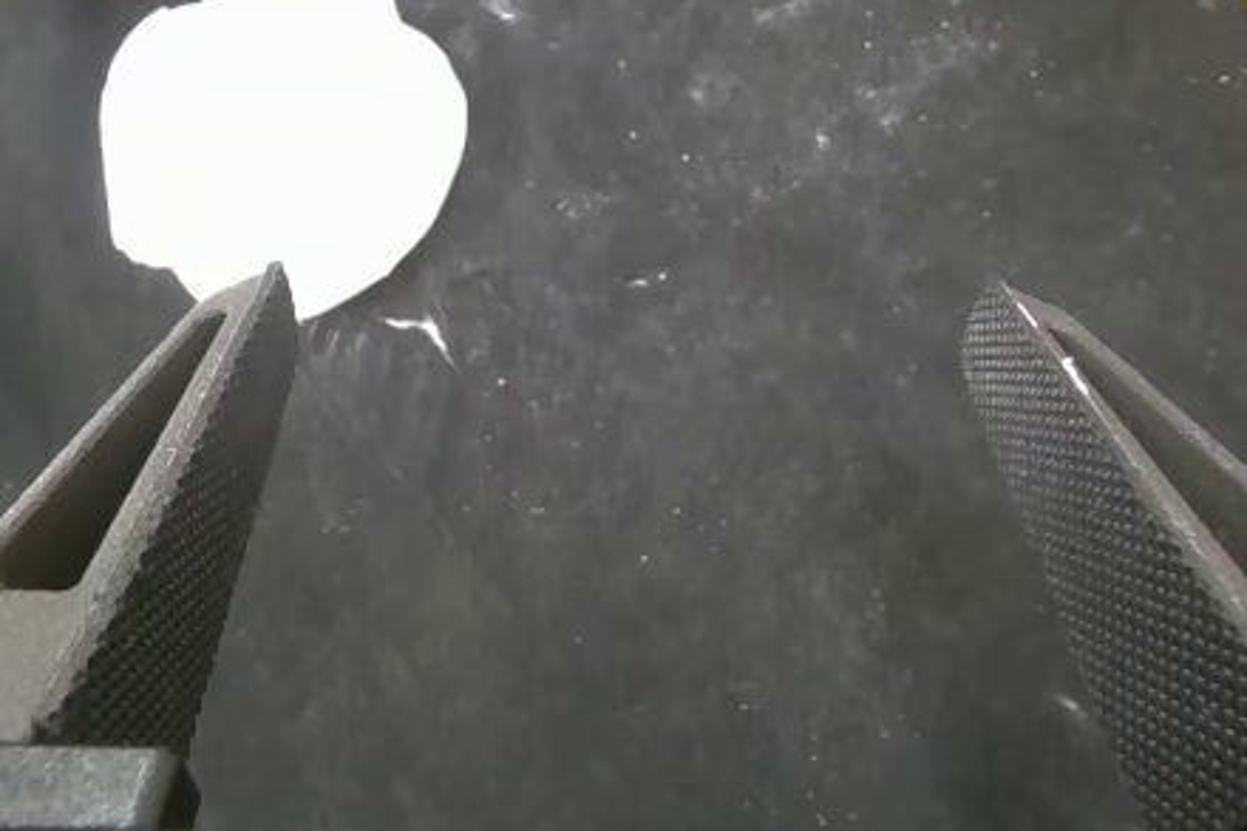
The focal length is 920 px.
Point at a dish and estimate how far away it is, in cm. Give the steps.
Position in the image: (284, 137)
Edges: (107, 213), (456, 78)
Size in pixels = sqrt((456 - 107)^2 + (213 - 78)^2) = 374 px
Real size ≈ 10.8 cm
Distance from the camera = focal length * real size / size in pixels = 920 * 10.8 / 374 = 26.6 cm
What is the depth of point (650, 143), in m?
0.251
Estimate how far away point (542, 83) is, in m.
0.268
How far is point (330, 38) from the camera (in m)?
0.253
